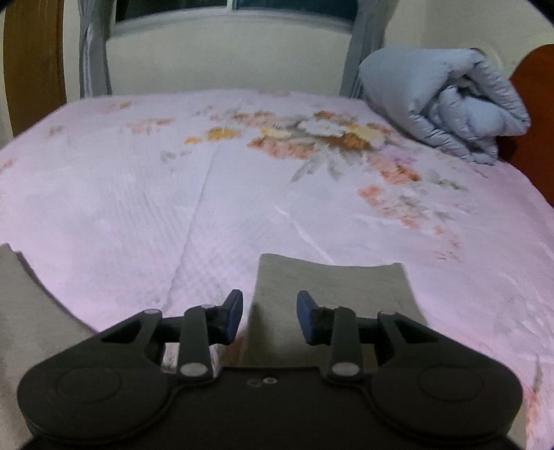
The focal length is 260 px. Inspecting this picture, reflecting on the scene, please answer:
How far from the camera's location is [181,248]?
235mm

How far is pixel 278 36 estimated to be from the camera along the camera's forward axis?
1137mm

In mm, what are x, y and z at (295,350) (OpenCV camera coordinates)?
(15, 73, 154)

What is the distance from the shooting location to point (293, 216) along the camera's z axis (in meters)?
0.29

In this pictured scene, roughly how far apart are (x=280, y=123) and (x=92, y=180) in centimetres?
42.0

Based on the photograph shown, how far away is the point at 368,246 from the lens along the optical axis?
0.851ft

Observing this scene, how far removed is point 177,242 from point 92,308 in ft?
0.35

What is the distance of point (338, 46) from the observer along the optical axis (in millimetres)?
1176

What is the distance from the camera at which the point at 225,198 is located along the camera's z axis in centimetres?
30.2

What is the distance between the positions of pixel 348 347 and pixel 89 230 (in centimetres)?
29.9

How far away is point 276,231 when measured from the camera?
0.26 m

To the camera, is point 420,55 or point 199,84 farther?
point 199,84

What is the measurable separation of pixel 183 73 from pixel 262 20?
0.56m

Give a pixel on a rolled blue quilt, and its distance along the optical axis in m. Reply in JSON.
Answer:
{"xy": [443, 107], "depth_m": 0.501}

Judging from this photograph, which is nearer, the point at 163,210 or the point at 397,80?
the point at 163,210

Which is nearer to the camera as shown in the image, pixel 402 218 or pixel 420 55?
pixel 402 218

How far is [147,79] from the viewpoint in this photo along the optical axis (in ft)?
3.99

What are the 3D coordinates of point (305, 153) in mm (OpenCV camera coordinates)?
(56, -145, 422)
